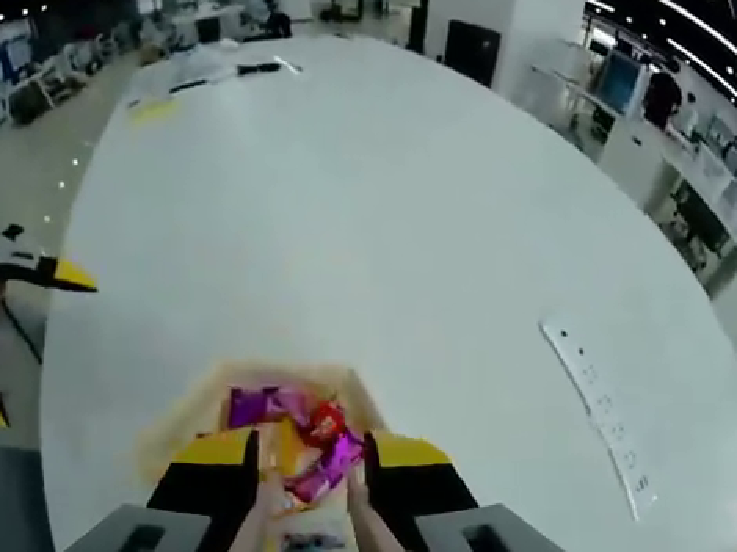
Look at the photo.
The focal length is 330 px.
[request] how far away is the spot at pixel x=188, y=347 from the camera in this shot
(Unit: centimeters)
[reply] 29.4cm
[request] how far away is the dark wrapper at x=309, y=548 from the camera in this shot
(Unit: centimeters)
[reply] 18.2cm
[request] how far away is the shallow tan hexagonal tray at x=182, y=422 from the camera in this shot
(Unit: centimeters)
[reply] 24.4cm
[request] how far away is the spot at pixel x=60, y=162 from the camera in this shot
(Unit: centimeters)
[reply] 208.9cm
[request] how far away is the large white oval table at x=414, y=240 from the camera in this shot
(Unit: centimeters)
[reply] 43.0cm
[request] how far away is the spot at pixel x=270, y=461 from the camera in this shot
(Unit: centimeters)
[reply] 21.9cm
